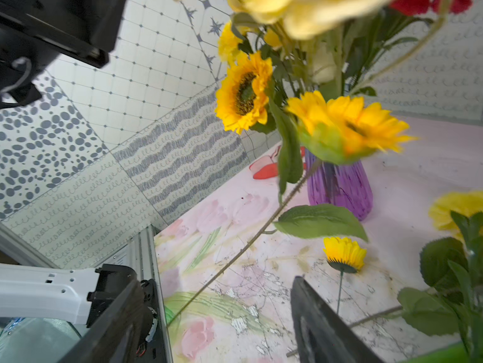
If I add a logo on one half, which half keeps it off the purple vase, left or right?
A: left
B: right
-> A
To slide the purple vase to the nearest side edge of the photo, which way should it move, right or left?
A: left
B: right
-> B
